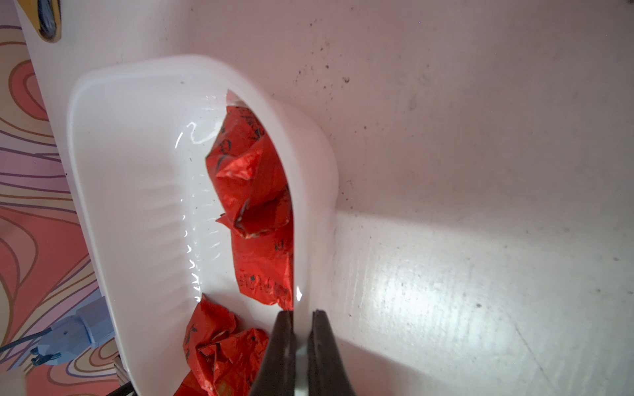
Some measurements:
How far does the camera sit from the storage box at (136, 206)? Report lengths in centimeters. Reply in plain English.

About 18 centimetres.

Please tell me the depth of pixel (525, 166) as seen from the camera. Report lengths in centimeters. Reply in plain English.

It's roughly 9 centimetres from the lens.

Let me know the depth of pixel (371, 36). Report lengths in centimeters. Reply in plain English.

The camera is 10 centimetres from pixel (371, 36).

